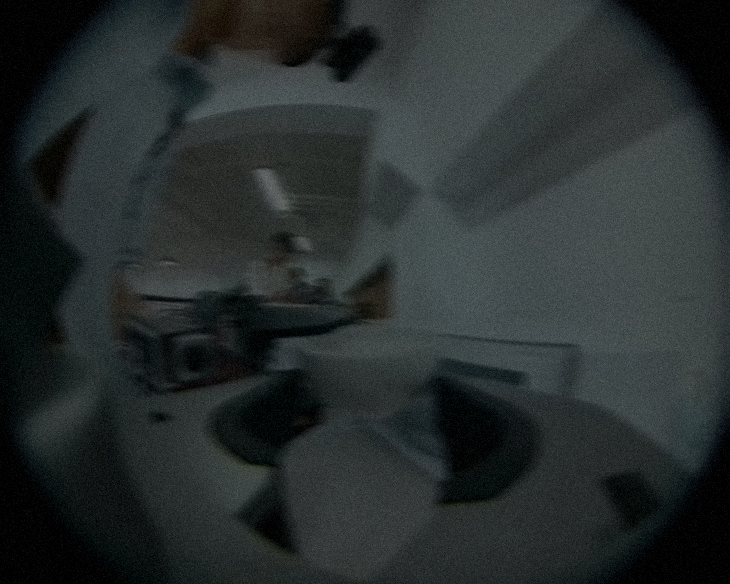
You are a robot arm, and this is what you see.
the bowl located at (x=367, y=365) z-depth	0.07 m
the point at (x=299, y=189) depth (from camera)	2.71 m
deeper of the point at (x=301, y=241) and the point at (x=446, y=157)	The point at (x=301, y=241)
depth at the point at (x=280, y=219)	3.51 m
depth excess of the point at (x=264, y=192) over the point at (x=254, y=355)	2.52 m
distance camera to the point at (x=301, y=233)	3.94 m
